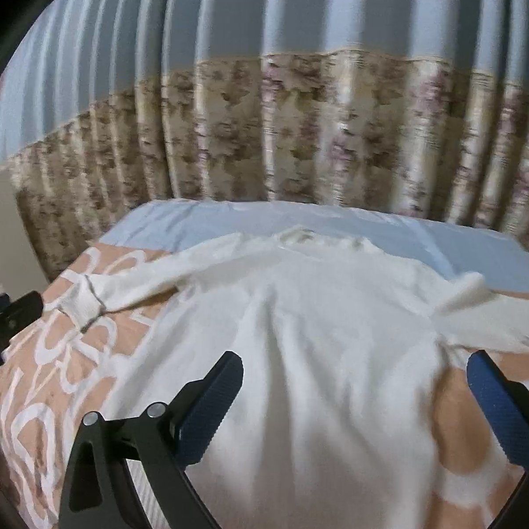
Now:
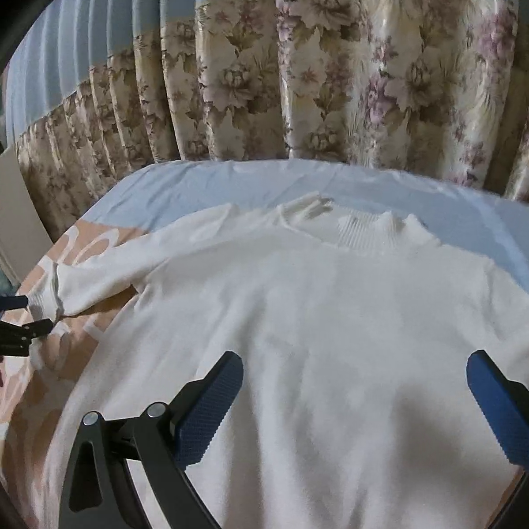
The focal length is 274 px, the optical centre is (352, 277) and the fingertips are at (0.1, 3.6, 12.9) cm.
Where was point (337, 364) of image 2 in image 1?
[327, 338]
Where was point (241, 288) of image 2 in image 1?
[259, 284]
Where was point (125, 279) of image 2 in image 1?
[169, 282]
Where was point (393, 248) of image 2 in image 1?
[355, 259]
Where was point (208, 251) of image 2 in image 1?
[230, 263]
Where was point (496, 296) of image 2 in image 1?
[422, 281]
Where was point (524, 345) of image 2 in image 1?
[441, 307]
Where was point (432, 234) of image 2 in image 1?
[379, 248]
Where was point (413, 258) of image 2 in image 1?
[367, 263]
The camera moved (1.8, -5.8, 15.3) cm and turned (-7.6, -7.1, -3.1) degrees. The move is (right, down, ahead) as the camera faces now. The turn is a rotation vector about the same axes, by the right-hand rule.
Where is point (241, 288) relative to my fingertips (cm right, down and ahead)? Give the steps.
In image 1: (259, 284)
Lens distortion: small
With the camera's turn undone = (259, 284) rotated by (7.6, 7.1, 3.1) degrees = (296, 244)
Shift in x = 296 - 241 = 55 px
Pixels from centre = 296 - 352 = -56 px
Depth = (focal length * move right - pixels from centre * move ahead) / shift = (274 * 1.8 - (-56) * 15.3) / 55 = (493.2 - (-856.8)) / 55 = 1350 / 55 = 24.5 cm
Right of the camera ≈ -10.5 cm
Down from the camera ≈ 1.0 cm
From the fingertips = (right, down, depth) - fingertips = (-10.5, 1.0, 24.5) - (0.1, 3.6, 12.9) = (-10.6, -2.6, 11.6) cm
Between the fingers? no
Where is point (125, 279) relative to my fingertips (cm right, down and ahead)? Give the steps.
In image 1: (169, 282)
Lens distortion: too large to triangulate
Estimated depth ≈ 22.0 cm
Right of the camera ≈ -24.6 cm
Down from the camera ≈ 0.3 cm
From the fingertips = (right, down, depth) - fingertips = (-24.6, 0.3, 22.0) - (0.1, 3.6, 12.9) = (-24.7, -3.3, 9.1) cm
Between the fingers? no
